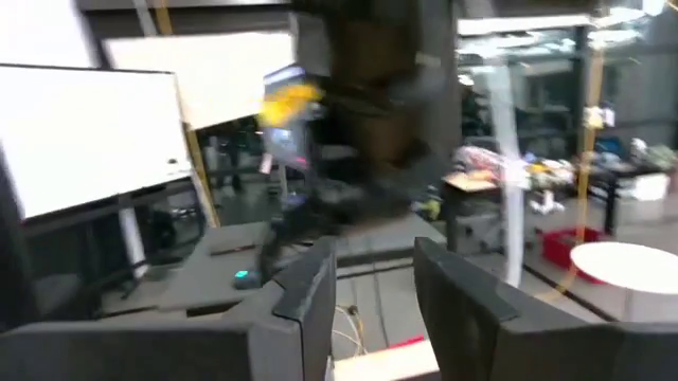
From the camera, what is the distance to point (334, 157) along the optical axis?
23.5cm

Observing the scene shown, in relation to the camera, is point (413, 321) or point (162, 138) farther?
point (162, 138)

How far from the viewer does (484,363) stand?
0.06m

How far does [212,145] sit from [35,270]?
167.2 cm

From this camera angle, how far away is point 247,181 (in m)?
3.46

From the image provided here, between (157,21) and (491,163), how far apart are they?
291.5cm

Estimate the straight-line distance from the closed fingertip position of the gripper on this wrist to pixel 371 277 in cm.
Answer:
283.0

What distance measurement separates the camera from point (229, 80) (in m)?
3.09

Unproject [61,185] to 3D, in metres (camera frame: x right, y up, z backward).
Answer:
(-1.852, 0.038, -2.208)

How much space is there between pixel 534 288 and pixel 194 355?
9.618 feet

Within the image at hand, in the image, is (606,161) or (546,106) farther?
(546,106)

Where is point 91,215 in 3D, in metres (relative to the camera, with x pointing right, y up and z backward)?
(-1.791, -0.168, -2.388)

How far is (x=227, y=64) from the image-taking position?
3051 millimetres

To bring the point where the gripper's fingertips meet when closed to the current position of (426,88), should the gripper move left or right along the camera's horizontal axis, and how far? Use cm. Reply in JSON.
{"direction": "right", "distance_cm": 2.9}

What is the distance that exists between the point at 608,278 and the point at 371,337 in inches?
51.21

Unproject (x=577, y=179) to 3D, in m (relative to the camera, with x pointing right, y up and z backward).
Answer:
(1.555, 0.081, -2.269)

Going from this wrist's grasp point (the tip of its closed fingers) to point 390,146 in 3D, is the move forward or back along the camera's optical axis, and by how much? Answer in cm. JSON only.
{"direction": "forward", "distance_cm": 8.4}

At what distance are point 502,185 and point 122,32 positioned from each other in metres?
3.18

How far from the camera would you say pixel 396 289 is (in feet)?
8.73

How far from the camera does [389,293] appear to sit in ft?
8.54

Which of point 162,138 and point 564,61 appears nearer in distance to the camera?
point 162,138

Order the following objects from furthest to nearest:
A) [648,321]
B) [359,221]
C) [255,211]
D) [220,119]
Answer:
[255,211] > [220,119] > [648,321] > [359,221]

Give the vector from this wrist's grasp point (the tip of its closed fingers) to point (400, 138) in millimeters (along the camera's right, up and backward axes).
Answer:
(20, 48, -79)

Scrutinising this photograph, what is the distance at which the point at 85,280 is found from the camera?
2.41 m

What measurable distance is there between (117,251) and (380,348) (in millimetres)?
2191

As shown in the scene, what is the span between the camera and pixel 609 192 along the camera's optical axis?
2723mm

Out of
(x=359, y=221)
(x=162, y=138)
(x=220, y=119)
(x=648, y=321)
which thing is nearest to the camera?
(x=359, y=221)
